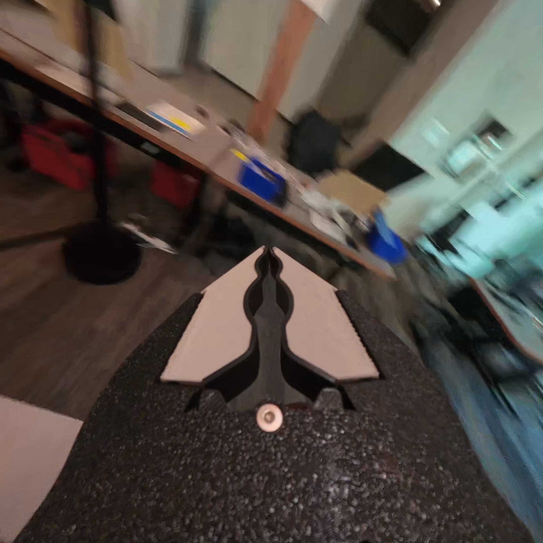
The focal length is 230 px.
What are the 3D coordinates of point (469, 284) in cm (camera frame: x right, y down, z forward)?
(217.4, 14.2, 250.7)

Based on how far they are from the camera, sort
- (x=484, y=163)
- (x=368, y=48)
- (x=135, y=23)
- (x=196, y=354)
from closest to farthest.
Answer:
(x=196, y=354) < (x=135, y=23) < (x=484, y=163) < (x=368, y=48)

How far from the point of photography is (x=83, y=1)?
606mm

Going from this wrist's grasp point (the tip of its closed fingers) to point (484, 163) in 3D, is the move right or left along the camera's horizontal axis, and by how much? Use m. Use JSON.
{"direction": "right", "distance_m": 3.220}

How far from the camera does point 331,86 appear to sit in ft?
14.15

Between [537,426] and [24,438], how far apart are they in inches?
164.09

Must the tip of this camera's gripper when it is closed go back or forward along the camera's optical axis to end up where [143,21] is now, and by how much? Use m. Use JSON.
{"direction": "forward", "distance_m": 2.596}

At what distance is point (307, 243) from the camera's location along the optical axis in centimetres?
139.3

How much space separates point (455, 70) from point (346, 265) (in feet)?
11.47

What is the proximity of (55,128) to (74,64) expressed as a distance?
542 mm

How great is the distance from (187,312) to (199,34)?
5.89 m

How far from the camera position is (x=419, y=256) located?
4.31 metres

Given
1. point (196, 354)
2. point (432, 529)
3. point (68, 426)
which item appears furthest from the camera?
point (68, 426)

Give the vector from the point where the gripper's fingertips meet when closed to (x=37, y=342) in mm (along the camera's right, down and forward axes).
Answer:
(-1010, 321, 829)

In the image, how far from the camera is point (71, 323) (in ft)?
3.54

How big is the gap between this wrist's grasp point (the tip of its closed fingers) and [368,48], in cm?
559.3

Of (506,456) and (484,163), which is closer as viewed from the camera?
(506,456)

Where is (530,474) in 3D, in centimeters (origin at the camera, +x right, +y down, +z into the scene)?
(224.4, 176.2, 197.3)

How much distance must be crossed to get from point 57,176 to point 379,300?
2948mm

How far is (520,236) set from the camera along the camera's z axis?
12.964 feet

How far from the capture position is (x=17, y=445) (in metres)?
0.31

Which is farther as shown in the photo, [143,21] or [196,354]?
[143,21]

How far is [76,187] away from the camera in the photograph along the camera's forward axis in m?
1.52

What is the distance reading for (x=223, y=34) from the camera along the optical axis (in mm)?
4150

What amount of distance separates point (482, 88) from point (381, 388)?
467.2 centimetres

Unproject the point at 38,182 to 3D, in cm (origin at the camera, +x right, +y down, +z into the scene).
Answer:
(-148.3, -56.6, 144.9)

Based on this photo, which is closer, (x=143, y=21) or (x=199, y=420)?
(x=199, y=420)
